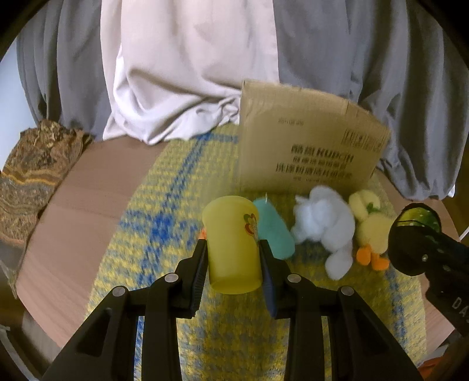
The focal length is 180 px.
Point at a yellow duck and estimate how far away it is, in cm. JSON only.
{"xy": [373, 225], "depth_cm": 18.7}
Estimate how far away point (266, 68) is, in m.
0.378
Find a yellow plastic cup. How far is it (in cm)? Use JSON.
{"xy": [230, 219], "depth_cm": 11.0}
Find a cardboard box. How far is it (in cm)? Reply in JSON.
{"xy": [303, 138], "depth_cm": 21.2}
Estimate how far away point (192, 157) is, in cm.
36.1
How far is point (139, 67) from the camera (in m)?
0.258
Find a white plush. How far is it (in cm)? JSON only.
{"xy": [324, 217], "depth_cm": 19.2}
